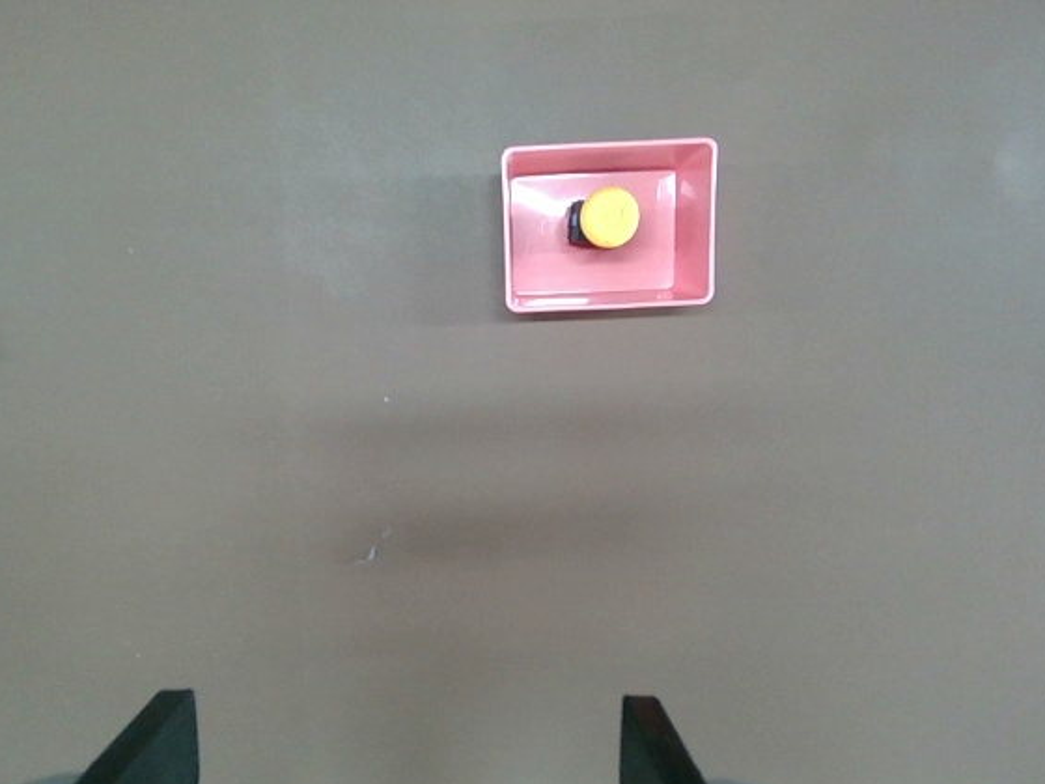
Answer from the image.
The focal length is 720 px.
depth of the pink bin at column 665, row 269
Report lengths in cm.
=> 56.5
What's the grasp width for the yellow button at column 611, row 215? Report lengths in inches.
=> 1.6
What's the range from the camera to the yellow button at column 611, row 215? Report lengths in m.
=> 0.482
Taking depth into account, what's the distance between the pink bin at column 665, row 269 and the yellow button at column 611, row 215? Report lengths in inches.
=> 4.0
